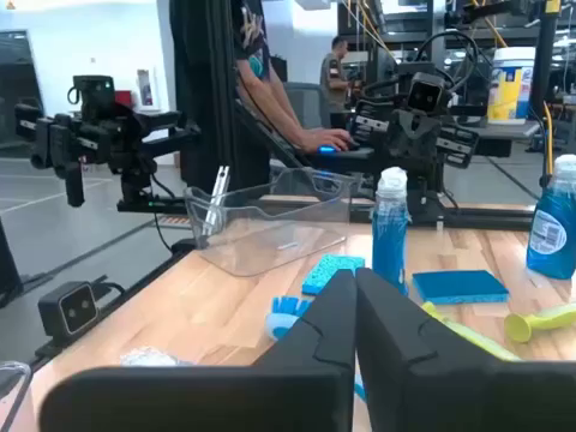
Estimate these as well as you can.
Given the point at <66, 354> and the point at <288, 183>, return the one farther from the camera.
the point at <288, 183>
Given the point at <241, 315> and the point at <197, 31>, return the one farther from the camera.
the point at <197, 31>
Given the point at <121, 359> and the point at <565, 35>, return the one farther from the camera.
the point at <565, 35>
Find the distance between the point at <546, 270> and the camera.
approx. 51.2 cm
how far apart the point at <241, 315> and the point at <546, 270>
approx. 42.0 cm
